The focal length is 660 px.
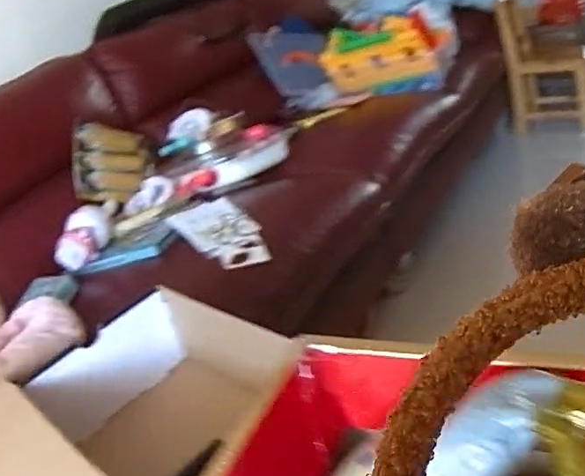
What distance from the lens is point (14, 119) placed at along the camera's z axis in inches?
60.45

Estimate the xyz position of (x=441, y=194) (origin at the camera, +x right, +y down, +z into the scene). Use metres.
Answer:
(0.442, -0.136, 1.950)

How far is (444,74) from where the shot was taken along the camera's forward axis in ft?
6.940

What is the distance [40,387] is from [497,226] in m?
1.581

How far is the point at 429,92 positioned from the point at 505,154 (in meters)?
0.591

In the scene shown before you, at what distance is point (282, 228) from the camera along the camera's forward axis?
1.338 m

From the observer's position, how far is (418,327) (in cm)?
161.6

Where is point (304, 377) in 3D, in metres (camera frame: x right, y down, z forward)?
(0.007, 0.085, 0.398)

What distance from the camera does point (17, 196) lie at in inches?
58.77

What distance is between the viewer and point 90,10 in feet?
6.447

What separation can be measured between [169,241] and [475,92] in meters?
1.394

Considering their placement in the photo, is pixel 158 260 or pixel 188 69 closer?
pixel 158 260

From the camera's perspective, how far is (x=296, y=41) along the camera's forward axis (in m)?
2.243

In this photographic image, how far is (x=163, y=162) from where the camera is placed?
5.489 feet

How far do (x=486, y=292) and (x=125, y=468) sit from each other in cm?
119.3

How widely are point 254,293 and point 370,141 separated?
744mm

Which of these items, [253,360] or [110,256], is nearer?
[253,360]

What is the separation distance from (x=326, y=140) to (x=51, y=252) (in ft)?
2.560

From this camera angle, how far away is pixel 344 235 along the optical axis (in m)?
1.431

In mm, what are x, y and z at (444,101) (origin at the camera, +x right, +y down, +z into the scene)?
(472, -445, 2055)

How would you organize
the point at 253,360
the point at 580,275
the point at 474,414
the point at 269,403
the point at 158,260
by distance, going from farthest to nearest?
the point at 158,260
the point at 253,360
the point at 269,403
the point at 474,414
the point at 580,275

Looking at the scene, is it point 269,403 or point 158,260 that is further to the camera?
point 158,260

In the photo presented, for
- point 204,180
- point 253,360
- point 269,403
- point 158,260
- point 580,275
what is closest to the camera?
point 580,275
